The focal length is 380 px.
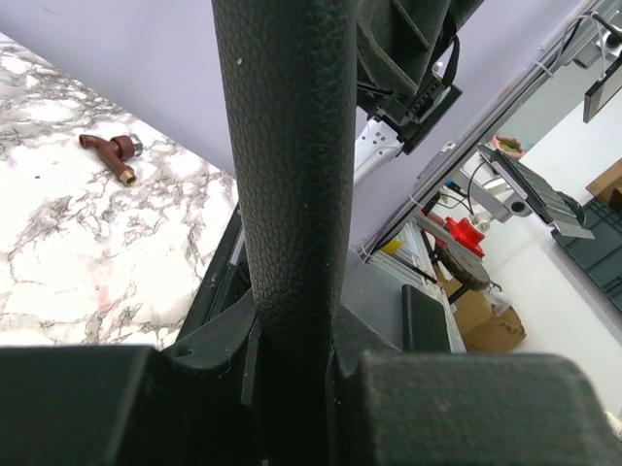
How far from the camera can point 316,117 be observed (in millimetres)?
61

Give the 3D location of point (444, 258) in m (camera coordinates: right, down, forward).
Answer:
(0.598, 0.096, 1.735)

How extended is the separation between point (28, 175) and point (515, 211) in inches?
33.13

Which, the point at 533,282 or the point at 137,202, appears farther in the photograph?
the point at 533,282

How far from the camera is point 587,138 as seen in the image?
8.679 feet

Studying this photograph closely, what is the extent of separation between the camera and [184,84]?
2.442 ft

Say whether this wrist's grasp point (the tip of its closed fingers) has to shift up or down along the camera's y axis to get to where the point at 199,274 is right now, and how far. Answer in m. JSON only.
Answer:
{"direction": "down", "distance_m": 0.035}

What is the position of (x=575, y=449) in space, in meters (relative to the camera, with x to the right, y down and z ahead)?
(0.022, 0.017, 0.031)

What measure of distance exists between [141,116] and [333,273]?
821 millimetres

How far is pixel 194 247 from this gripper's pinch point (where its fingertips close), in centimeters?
47.4

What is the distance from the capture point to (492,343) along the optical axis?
2.280 meters

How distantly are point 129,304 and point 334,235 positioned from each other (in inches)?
17.48

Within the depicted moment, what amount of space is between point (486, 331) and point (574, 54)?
1910 millimetres

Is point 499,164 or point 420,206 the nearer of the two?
point 499,164

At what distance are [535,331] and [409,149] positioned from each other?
220.1 centimetres

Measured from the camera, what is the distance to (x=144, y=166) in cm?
65.3

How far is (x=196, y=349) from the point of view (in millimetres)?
70

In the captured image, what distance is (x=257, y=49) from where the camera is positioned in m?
0.056

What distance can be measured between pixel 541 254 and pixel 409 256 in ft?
6.397

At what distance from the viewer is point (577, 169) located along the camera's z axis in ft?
8.448

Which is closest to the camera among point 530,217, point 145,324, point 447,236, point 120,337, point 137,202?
point 120,337

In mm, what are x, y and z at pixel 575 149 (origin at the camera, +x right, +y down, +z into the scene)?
(1873, -634, 2689)

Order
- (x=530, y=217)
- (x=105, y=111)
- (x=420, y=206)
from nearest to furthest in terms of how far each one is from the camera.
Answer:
(x=105, y=111) < (x=420, y=206) < (x=530, y=217)

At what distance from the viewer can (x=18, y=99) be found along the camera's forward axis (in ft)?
1.907

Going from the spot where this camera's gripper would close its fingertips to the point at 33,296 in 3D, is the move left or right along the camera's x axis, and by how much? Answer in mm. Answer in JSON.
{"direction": "left", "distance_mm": 284}

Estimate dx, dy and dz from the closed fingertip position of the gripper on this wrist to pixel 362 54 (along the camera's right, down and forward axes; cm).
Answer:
(2.7, -9.7, 1.2)

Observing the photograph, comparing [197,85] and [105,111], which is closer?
[105,111]
